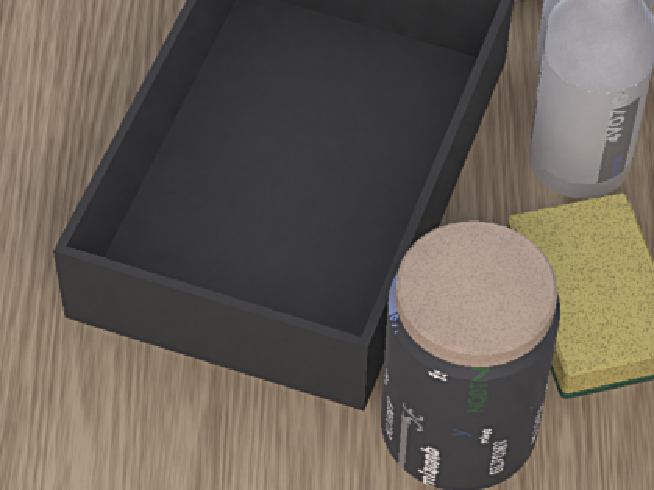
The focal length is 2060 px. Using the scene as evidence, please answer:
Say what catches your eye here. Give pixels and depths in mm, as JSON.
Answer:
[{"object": "bin", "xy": [286, 158], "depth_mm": 1262}, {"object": "jar", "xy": [469, 355], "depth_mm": 1018}]

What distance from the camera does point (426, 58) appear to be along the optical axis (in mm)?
1309

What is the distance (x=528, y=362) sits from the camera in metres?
1.035

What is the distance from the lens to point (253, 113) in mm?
1282

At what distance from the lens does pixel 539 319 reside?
102.8cm

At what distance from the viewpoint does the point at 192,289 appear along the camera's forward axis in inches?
44.42
